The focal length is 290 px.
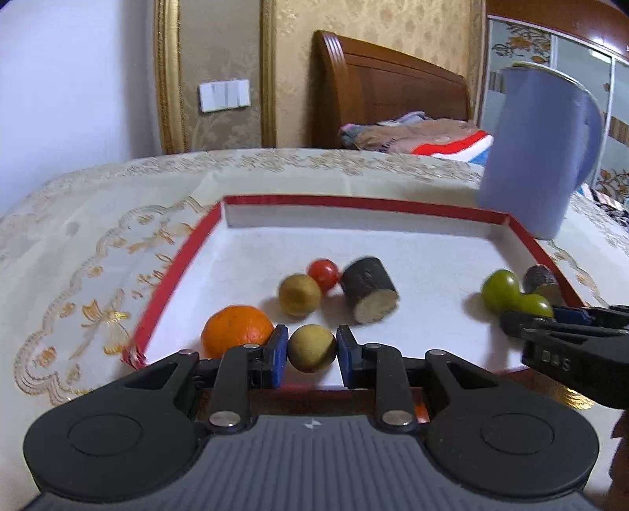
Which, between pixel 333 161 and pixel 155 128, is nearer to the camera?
pixel 333 161

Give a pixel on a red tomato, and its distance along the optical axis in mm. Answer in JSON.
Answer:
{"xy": [323, 273], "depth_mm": 210}

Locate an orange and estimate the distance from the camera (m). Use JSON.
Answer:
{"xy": [235, 328], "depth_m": 0.143}

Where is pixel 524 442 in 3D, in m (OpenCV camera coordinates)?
(0.046, 0.039, 0.042)

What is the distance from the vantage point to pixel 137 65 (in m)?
0.609

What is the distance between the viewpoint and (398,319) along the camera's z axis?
0.203m

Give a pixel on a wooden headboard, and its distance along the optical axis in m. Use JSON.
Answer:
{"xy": [388, 86], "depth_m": 1.234}

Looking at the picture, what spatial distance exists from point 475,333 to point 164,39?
0.908 m

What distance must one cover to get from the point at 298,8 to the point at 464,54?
199.2cm

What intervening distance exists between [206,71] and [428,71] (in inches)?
56.91

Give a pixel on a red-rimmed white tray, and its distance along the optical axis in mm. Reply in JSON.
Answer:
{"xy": [177, 275], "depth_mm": 197}

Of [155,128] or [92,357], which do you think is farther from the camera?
[155,128]

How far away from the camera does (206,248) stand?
0.244 meters

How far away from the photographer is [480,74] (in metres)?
2.215

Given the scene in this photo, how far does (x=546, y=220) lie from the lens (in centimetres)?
30.6

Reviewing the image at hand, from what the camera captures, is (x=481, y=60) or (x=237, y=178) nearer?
(x=237, y=178)

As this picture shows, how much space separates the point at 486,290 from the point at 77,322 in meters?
0.334

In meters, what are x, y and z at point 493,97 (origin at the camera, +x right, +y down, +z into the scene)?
(2.179, -1.965, 2.621)

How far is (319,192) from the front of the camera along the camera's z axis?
378 mm

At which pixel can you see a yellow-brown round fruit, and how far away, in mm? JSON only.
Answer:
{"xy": [312, 348], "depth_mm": 134}

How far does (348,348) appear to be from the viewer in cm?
11.3

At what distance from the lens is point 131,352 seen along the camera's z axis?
134 millimetres
